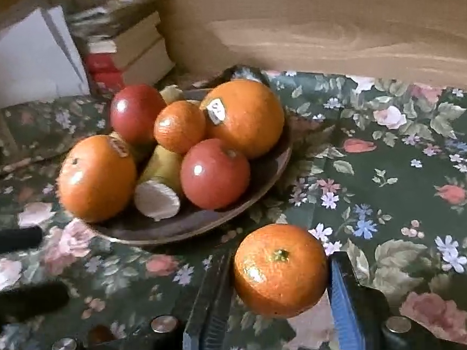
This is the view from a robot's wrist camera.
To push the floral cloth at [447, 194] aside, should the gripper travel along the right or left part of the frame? right
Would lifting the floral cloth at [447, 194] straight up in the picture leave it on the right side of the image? yes
